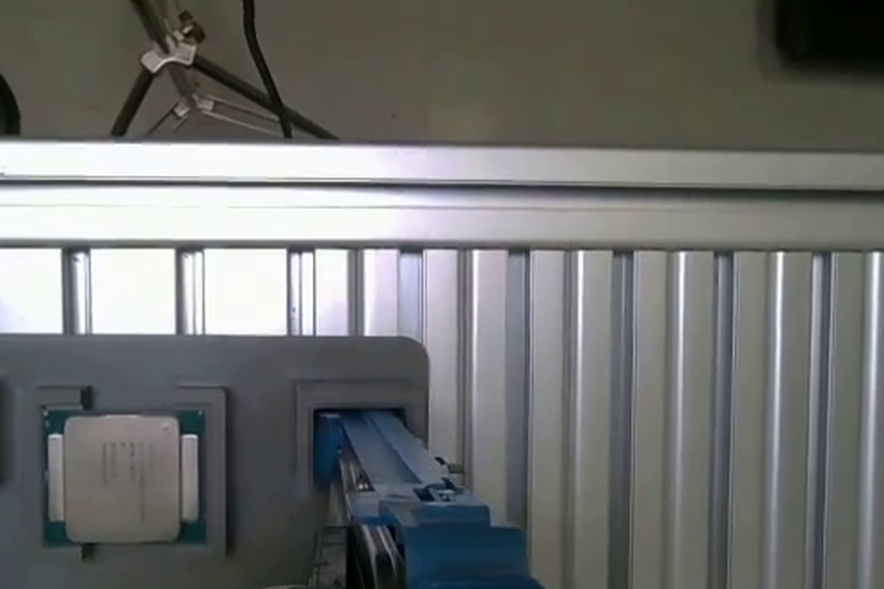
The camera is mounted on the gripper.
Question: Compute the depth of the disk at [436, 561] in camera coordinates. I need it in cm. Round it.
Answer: 11 cm from the camera.

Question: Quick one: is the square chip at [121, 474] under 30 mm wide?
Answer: No

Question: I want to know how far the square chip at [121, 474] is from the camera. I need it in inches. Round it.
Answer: I'd say 9 in.

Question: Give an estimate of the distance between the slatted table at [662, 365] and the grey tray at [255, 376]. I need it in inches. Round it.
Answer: Close to 6 in.

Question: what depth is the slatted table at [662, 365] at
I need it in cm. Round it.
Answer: Around 27 cm.

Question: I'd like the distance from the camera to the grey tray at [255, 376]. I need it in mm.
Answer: That's 243 mm.

